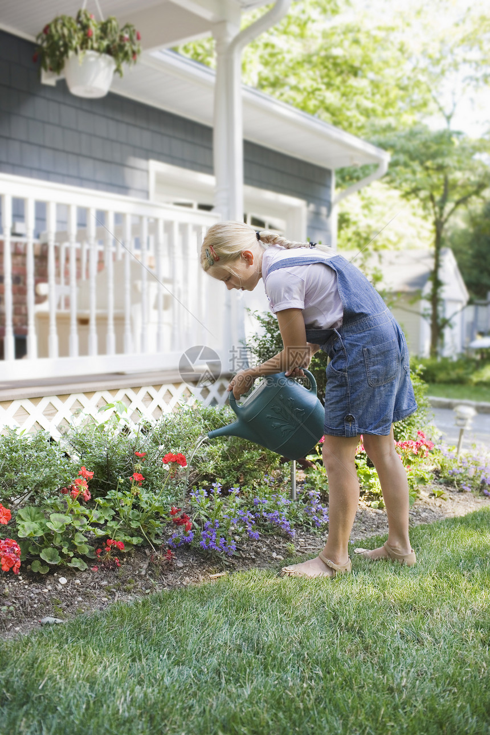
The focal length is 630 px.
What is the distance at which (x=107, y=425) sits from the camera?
10.7 feet

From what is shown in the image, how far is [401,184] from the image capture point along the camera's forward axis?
14.4 meters

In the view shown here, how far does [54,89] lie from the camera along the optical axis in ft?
18.1

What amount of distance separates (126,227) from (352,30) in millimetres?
14343

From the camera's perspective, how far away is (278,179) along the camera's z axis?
27.7 feet

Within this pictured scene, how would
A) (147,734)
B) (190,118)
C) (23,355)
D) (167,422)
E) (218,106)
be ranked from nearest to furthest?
1. (147,734)
2. (167,422)
3. (218,106)
4. (23,355)
5. (190,118)

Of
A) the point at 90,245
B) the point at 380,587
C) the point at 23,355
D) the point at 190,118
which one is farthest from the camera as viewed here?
the point at 190,118

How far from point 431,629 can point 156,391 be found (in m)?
2.62

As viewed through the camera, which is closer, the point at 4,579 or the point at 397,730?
the point at 397,730

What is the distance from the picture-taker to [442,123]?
64.5 feet

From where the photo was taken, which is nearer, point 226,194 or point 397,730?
point 397,730

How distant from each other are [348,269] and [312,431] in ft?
2.23

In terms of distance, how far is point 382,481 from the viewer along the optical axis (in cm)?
238

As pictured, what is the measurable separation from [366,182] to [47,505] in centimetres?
802

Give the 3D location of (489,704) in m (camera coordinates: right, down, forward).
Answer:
(0.58, 0.80, 1.51)

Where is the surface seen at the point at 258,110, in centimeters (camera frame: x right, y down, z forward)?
(15, -278, 683)

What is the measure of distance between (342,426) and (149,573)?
0.93 m

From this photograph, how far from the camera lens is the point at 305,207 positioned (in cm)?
897

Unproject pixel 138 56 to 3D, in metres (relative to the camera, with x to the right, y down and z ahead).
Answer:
(-0.79, -2.31, 4.70)

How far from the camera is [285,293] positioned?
2.09 m

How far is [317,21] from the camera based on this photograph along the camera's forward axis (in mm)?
16016

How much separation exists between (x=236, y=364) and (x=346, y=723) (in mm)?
3053
